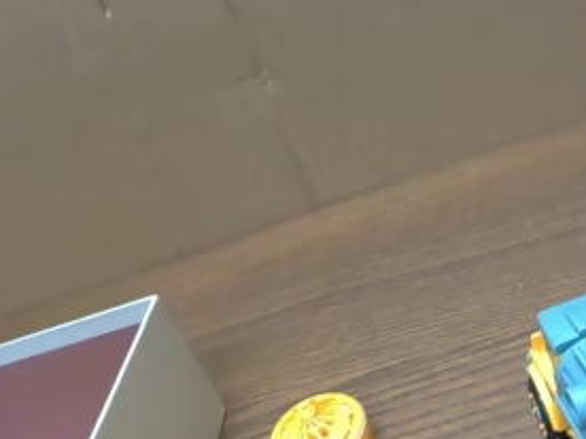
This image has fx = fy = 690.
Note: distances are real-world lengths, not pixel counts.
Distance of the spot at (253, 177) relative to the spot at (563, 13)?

0.296 m

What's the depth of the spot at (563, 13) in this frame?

0.547 m

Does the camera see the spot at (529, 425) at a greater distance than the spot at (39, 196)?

no

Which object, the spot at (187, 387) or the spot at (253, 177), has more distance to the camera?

the spot at (253, 177)

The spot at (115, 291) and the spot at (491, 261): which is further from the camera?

the spot at (115, 291)

